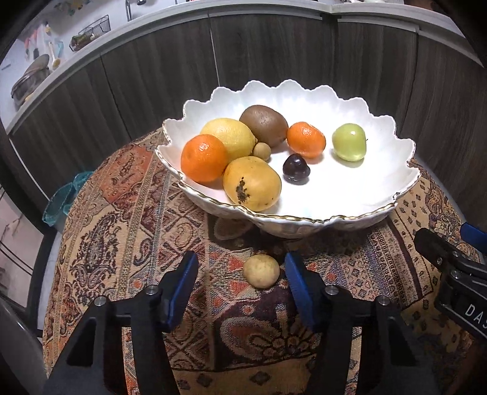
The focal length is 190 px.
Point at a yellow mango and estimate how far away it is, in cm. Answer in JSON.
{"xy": [252, 183], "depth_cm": 13.8}
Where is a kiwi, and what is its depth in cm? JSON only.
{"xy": [264, 125], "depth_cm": 20.3}
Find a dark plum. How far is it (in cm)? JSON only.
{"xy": [296, 168], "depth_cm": 17.9}
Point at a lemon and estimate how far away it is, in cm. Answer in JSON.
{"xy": [228, 134], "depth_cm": 18.2}
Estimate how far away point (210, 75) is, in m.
0.529
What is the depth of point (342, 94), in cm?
53.4
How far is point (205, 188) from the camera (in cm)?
16.4
